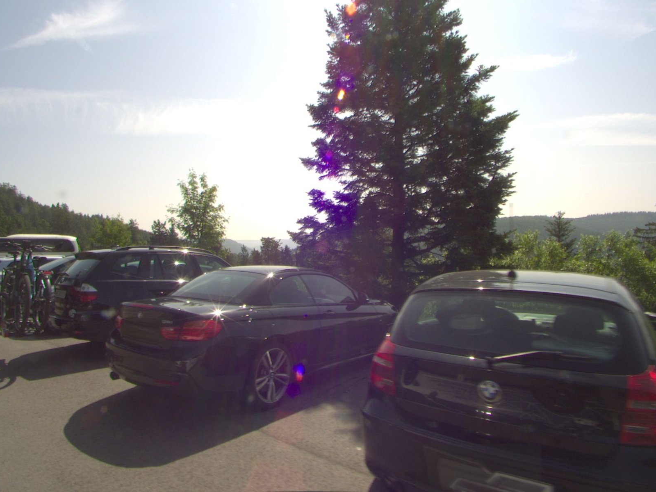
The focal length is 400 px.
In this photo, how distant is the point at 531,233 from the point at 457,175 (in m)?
10.6

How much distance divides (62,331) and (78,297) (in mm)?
521

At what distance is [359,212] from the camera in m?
10.7

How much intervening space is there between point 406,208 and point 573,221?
16.3m

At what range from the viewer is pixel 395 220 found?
35.7 ft

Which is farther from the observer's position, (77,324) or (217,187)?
(217,187)

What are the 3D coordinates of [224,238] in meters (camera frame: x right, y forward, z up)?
(-3.86, 14.90, 0.26)

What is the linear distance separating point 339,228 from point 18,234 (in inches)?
1295

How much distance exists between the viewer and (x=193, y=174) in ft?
47.3

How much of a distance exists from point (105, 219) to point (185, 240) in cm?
1607

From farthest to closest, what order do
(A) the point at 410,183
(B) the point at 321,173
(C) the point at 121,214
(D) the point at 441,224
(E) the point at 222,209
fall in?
(C) the point at 121,214
(E) the point at 222,209
(B) the point at 321,173
(D) the point at 441,224
(A) the point at 410,183

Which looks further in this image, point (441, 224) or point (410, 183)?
point (441, 224)

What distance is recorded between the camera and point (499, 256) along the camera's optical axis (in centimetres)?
1104

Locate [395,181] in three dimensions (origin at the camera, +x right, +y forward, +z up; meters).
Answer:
(1.86, 11.21, 1.71)

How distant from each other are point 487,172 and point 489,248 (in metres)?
2.07

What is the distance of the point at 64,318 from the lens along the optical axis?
554cm

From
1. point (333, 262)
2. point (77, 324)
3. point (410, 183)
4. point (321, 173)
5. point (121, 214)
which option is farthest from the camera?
point (121, 214)

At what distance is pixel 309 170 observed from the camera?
1360 centimetres

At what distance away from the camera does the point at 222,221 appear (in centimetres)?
1452

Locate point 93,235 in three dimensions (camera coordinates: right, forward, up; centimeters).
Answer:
(-1572, 2628, 71)

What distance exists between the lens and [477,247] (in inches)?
395

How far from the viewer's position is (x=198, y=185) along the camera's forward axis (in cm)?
1426

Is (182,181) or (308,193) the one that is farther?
(182,181)
